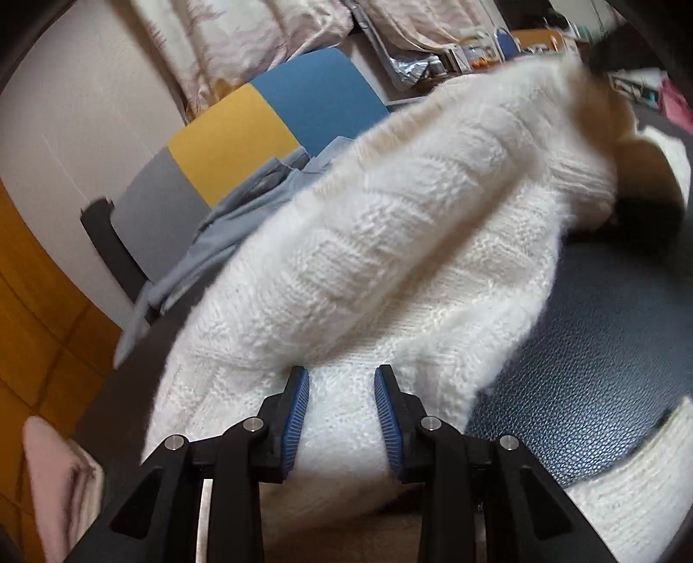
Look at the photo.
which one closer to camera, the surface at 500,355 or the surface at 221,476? surface at 221,476
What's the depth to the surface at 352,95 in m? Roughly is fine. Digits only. 0.76
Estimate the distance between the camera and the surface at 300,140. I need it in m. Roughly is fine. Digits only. 0.78
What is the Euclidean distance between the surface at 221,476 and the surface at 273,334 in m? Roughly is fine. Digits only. 0.07
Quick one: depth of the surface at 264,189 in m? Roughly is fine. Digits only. 0.72
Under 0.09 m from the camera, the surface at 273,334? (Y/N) N.
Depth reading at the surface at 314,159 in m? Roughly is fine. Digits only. 0.74
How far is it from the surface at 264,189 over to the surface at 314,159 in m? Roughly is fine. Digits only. 0.18
